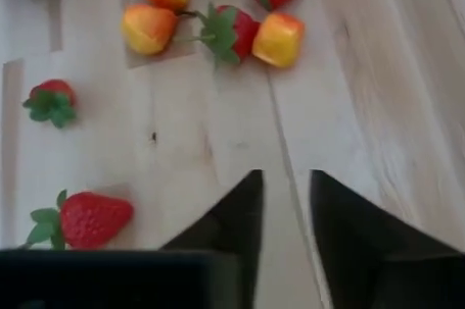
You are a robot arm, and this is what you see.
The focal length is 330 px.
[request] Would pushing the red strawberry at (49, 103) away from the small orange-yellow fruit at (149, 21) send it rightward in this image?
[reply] No
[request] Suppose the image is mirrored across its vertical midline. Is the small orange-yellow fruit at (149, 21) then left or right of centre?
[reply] Right
